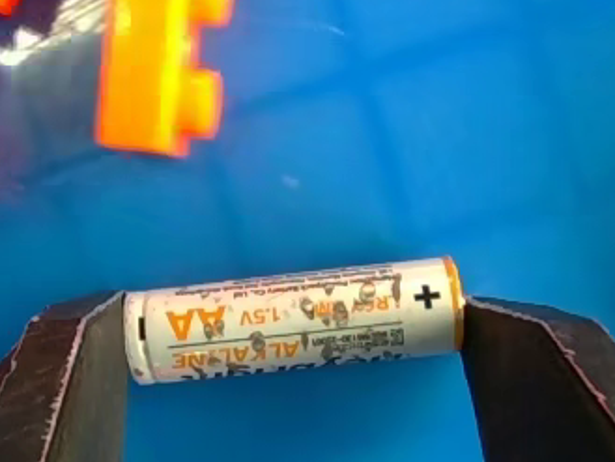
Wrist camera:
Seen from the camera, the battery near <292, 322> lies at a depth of 102 mm.
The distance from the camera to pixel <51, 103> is 109 mm.
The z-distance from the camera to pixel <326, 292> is 103 mm.
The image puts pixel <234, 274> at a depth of 110 mm.
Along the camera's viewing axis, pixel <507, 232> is 111 mm out.
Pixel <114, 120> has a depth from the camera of 94 mm.
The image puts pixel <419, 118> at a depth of 111 mm.
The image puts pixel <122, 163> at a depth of 109 mm.
